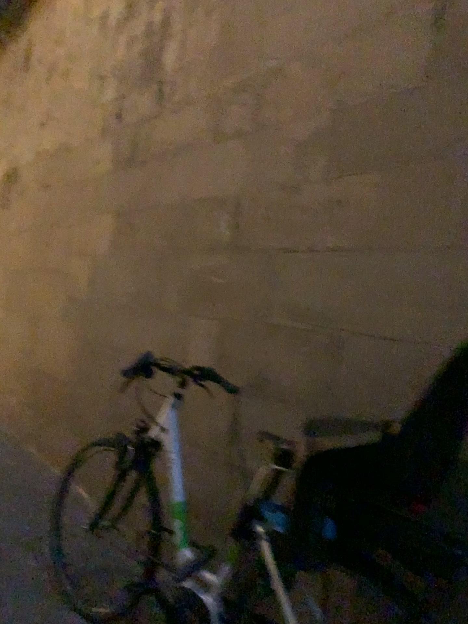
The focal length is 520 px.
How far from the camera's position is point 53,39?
4.40 metres

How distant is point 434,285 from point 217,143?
135 cm

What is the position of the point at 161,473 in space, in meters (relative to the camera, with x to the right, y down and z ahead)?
(-0.35, 0.81, 2.50)

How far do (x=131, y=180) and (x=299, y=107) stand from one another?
132cm

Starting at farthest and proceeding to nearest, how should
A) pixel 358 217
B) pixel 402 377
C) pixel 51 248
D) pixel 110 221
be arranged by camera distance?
pixel 51 248 → pixel 110 221 → pixel 358 217 → pixel 402 377

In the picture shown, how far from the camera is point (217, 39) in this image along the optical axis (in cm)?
261

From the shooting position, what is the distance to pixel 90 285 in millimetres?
3355

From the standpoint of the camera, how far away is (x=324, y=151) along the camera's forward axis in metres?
1.97

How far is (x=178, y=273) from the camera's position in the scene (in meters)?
2.62

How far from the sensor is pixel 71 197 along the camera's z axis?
12.3 feet

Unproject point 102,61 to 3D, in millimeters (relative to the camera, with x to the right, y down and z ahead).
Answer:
(-905, -1691, 3607)

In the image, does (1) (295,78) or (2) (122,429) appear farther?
(2) (122,429)

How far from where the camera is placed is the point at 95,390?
10.3 feet

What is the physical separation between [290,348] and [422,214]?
684mm

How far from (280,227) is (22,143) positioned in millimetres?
3566

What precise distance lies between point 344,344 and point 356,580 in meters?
0.77

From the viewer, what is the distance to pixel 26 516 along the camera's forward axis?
283cm

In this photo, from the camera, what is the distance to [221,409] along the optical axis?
226cm

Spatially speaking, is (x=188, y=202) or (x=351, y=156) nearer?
(x=351, y=156)

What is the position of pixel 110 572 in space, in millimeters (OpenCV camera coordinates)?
(-554, 1202, 2340)

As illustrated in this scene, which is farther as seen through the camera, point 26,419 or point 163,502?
point 26,419

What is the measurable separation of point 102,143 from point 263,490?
265 cm

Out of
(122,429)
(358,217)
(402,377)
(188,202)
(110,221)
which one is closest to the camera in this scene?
(402,377)
